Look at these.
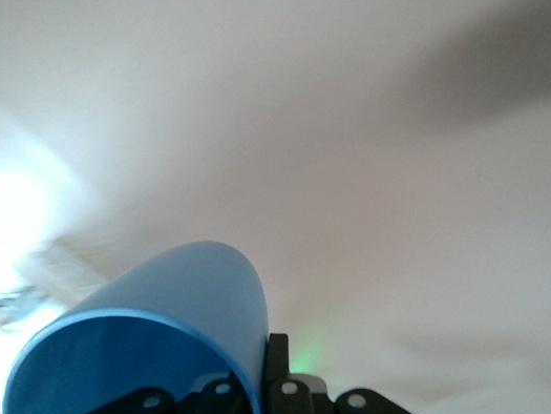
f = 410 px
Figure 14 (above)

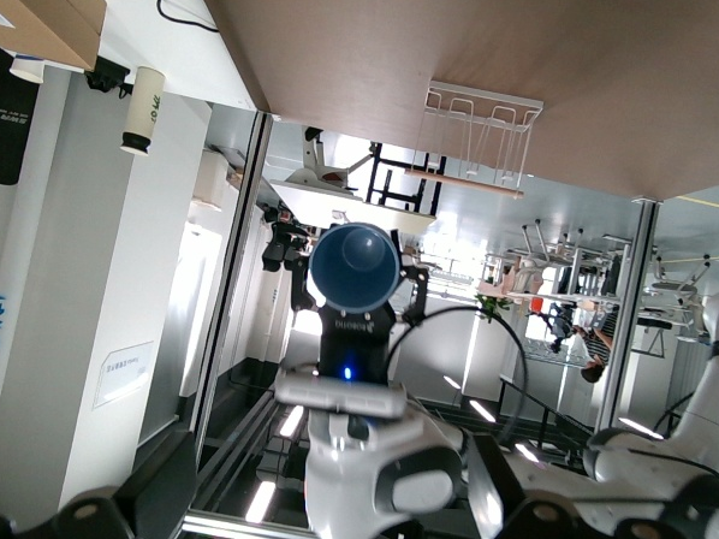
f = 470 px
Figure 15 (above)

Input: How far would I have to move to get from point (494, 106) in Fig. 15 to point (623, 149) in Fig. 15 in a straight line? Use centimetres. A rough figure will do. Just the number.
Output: 35
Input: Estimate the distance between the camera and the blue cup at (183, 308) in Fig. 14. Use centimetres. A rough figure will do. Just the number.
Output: 12
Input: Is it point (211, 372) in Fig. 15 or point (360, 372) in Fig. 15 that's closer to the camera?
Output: point (360, 372) in Fig. 15
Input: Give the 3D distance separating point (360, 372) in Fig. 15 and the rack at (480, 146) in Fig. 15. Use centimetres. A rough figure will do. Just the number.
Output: 93
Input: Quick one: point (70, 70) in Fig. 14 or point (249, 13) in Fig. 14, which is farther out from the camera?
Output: point (70, 70) in Fig. 14
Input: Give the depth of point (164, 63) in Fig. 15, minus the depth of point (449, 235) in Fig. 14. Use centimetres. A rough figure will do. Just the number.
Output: 69
